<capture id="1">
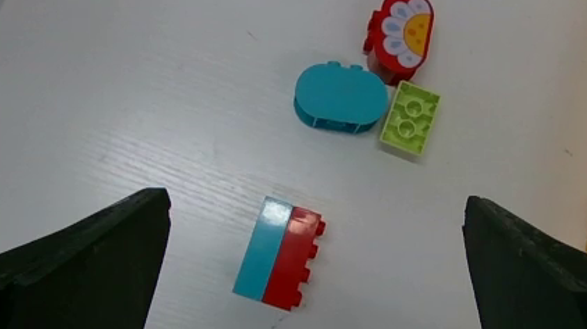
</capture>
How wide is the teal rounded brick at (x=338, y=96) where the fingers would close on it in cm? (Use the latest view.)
4.5 cm.
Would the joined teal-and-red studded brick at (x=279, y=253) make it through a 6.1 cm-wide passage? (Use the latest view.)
Yes.
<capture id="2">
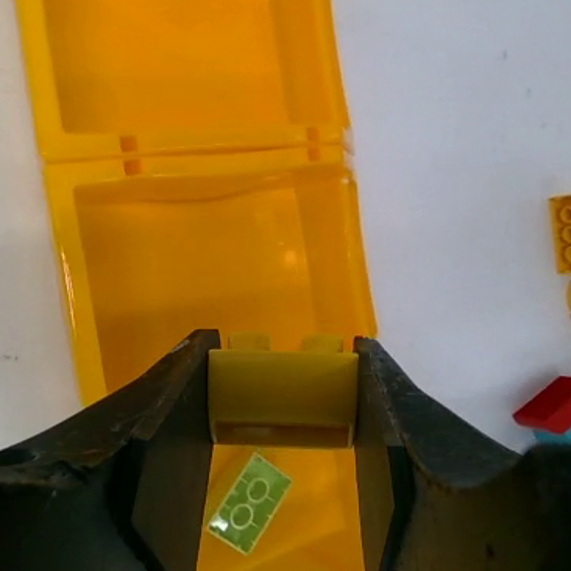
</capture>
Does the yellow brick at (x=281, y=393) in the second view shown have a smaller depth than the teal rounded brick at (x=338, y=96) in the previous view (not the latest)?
Yes.
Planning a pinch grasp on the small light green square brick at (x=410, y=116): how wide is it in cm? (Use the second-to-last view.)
3.3 cm.
